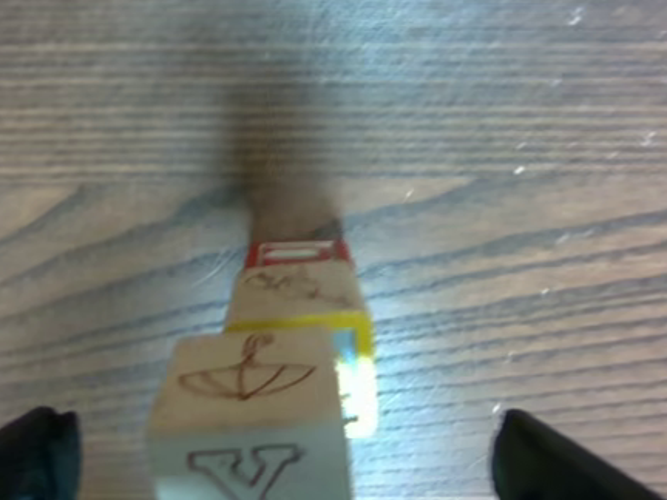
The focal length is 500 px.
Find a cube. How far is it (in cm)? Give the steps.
Position in the image: (246, 431)
Edges: (147, 444), (341, 431)
Apparent span = sqrt((341 - 147)^2 + (444 - 431)^2) = 194 px
True span: about 2.9 cm
Depth = focal length * true span / apparent span = 500 * 2.9 / 194 = 7.5 cm
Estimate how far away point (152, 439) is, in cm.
7.4
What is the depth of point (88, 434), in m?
0.183
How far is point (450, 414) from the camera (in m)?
0.176
